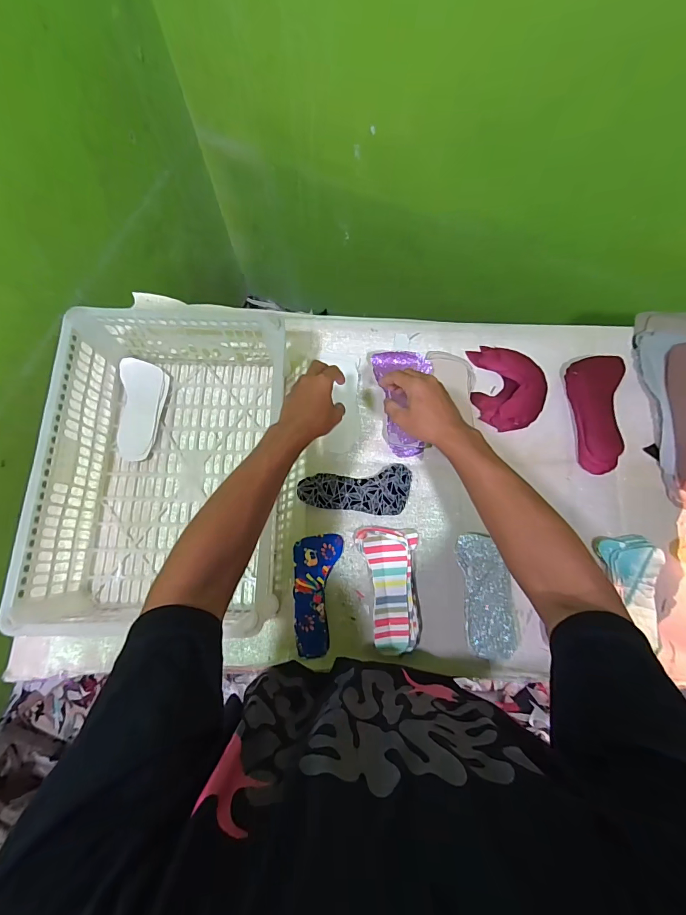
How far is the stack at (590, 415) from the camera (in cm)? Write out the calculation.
Edge pixels: (594, 356), (594, 475)
Real size: about 20.5 cm
Size in pixels = 475 - 356 = 119 px
Focal length: about 390 px
Distance = focal length * real size / size in pixels = 390 * 20.5 / 119 = 67.2 cm
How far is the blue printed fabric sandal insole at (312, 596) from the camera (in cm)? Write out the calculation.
Edge pixels: (317, 535), (317, 659)
Real size: about 19.4 cm
Size in pixels = 659 - 535 = 124 px
Distance = focal length * real size / size in pixels = 390 * 19.4 / 124 = 61.0 cm
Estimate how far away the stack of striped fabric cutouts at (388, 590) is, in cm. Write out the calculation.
Edge pixels: (386, 528), (389, 654)
Real size: about 19.4 cm
Size in pixels = sqrt((389 - 386)^2 + (654 - 528)^2) = 126 px
Distance = focal length * real size / size in pixels = 390 * 19.4 / 126 = 60.0 cm
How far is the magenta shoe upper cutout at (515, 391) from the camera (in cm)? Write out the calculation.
Edge pixels: (506, 348), (506, 432)
Real size: about 14.9 cm
Size in pixels = 432 - 348 = 84 px
Distance = focal length * real size / size in pixels = 390 * 14.9 / 84 = 69.2 cm
